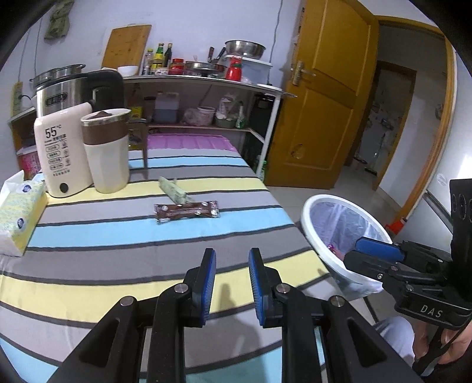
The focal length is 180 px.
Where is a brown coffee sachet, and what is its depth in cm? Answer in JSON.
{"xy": [166, 213], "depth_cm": 24.1}
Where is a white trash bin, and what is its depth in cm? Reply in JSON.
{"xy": [333, 220], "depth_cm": 41.1}
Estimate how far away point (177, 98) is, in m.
0.972
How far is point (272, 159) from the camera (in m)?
1.266
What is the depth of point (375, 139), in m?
2.488
